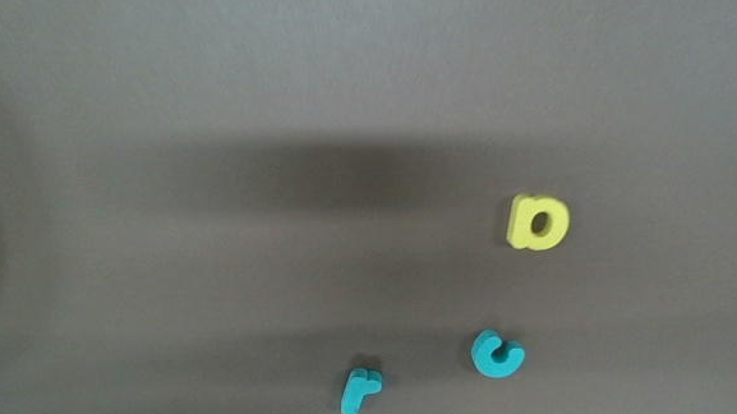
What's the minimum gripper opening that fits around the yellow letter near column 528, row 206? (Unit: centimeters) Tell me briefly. The real width of the yellow letter near column 528, row 206 is roughly 2.7 cm.
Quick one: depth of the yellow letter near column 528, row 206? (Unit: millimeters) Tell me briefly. Measured from the camera, the yellow letter near column 528, row 206 is 219 mm away.
